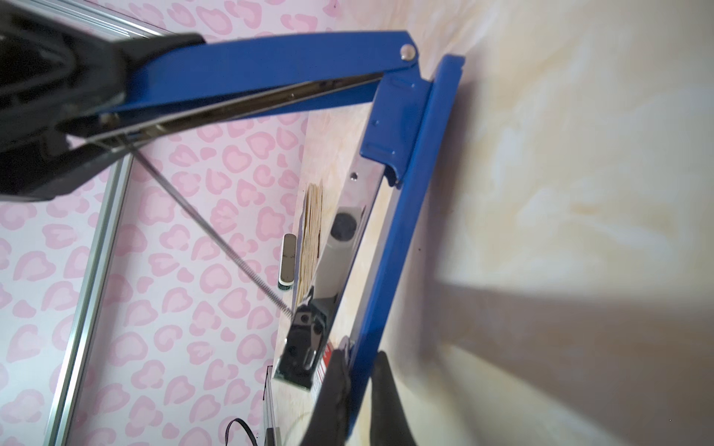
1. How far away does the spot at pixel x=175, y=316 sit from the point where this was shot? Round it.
Roughly 61 cm from the viewpoint.
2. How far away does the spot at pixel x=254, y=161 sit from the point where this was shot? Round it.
Roughly 70 cm from the viewpoint.
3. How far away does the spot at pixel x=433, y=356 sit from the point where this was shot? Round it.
Roughly 9 cm from the viewpoint.
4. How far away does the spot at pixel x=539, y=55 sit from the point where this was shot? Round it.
Roughly 7 cm from the viewpoint.
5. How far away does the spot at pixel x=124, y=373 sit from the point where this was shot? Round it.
Roughly 57 cm from the viewpoint.
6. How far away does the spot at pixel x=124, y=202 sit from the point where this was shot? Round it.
Roughly 59 cm from the viewpoint.
